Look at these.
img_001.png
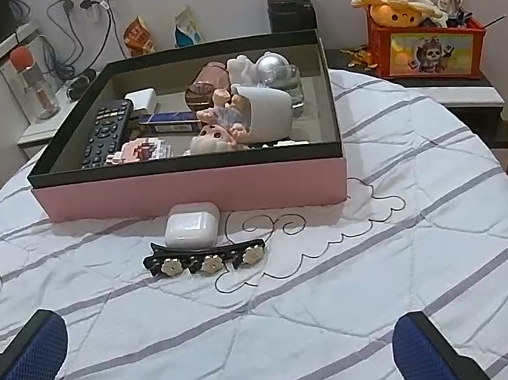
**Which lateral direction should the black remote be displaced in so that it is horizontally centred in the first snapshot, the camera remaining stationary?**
Right.

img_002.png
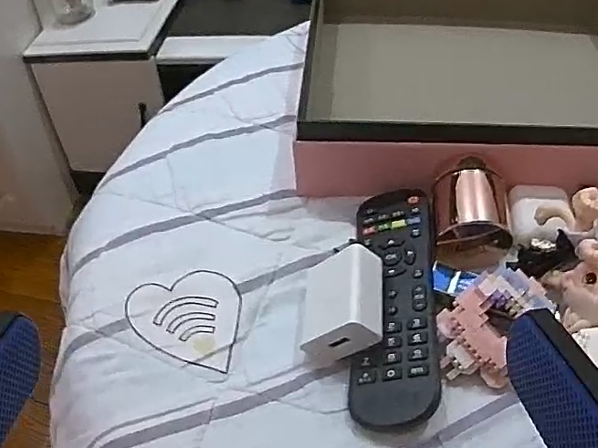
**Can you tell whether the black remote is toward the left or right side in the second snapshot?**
Right.

